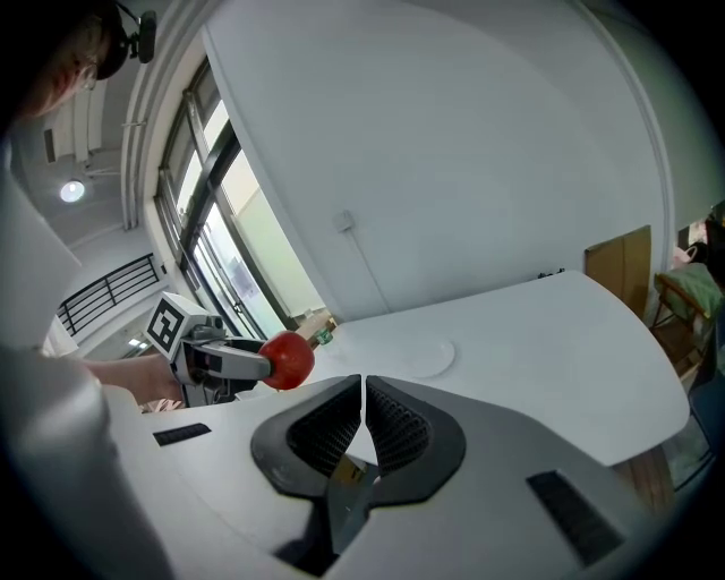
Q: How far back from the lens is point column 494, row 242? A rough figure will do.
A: That's 58 centimeters.
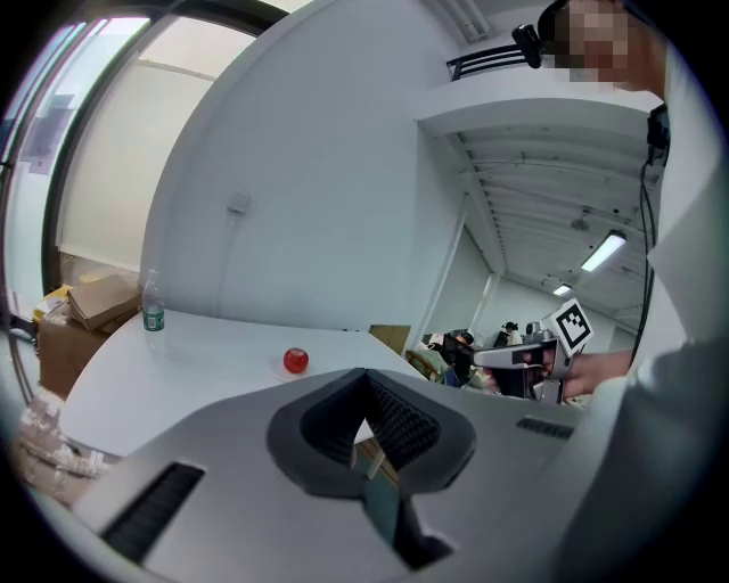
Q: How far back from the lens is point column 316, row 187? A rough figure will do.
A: That's 75 centimeters.
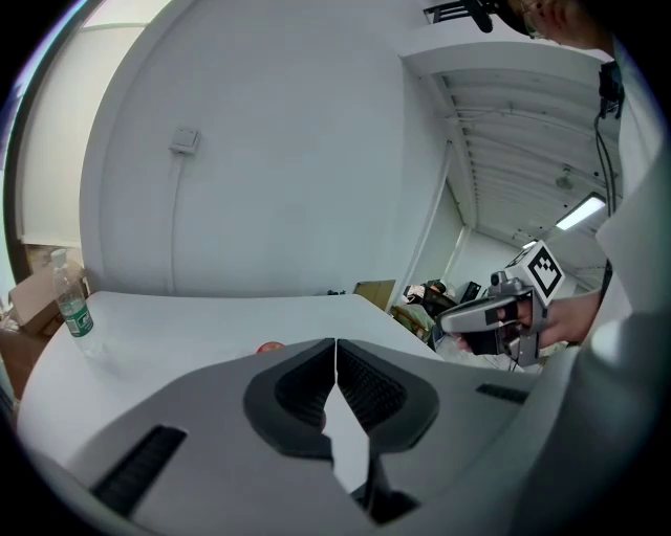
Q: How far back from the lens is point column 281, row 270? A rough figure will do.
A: That's 69 centimeters.
